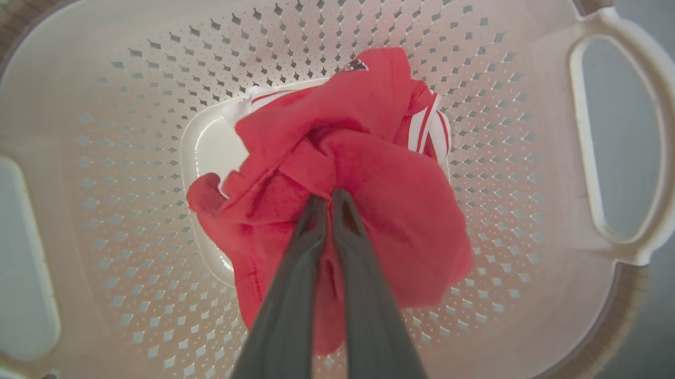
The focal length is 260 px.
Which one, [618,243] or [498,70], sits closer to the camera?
[618,243]

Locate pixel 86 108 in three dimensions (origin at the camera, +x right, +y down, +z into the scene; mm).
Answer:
(-144, -43, 145)

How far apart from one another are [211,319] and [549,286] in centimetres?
23.9

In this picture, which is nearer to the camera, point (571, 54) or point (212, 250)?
point (571, 54)

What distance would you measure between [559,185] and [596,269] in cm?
4.9

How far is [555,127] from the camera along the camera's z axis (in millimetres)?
149

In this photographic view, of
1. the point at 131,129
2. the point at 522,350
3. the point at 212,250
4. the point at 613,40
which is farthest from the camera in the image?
the point at 212,250

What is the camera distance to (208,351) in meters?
0.18

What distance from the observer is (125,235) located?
0.556 feet

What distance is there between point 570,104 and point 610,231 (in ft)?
0.23

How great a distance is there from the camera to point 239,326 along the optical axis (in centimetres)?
20.7

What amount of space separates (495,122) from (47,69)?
27.1cm

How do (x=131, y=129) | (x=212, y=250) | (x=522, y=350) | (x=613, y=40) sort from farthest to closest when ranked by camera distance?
(x=212, y=250)
(x=131, y=129)
(x=522, y=350)
(x=613, y=40)

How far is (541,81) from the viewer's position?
0.483ft

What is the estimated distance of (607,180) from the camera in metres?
0.13

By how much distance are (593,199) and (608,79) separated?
0.06 metres

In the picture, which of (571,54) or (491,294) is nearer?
(571,54)

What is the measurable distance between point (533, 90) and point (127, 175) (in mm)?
269

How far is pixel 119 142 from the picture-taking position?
169mm

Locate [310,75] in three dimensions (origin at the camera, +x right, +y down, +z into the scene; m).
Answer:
(-0.021, -0.088, 0.212)

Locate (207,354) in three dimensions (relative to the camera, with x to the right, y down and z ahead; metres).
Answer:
(-0.089, 0.120, 0.177)

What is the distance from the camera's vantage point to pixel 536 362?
0.433 ft

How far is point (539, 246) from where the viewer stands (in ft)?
0.54
